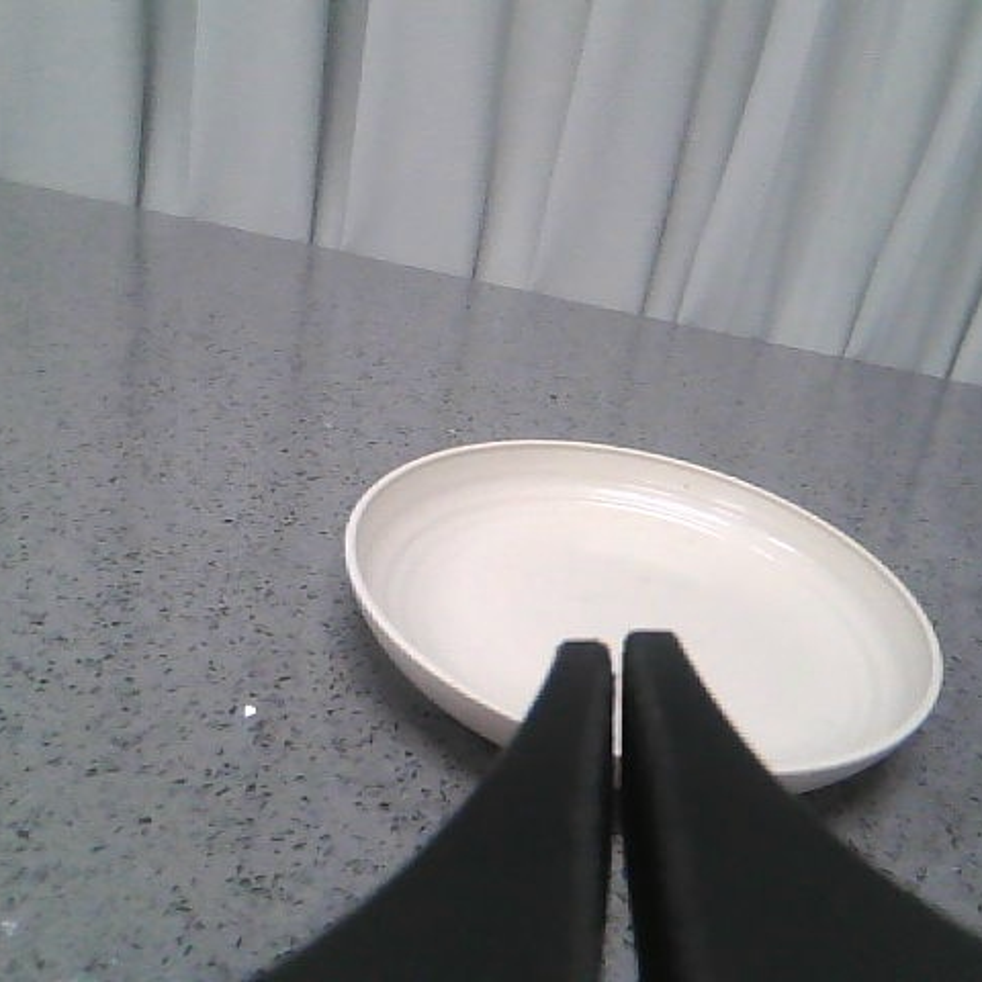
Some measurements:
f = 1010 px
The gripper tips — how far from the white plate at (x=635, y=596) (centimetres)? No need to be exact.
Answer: 24 cm.
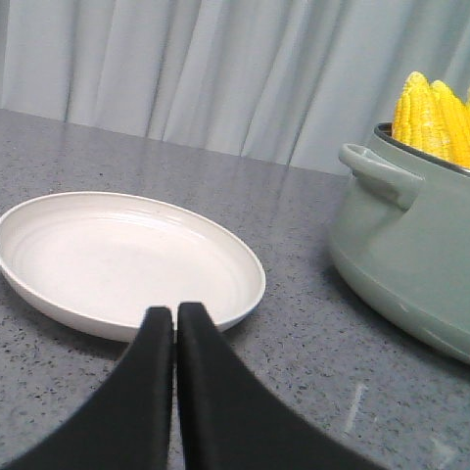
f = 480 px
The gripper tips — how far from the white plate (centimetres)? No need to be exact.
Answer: 26 cm.
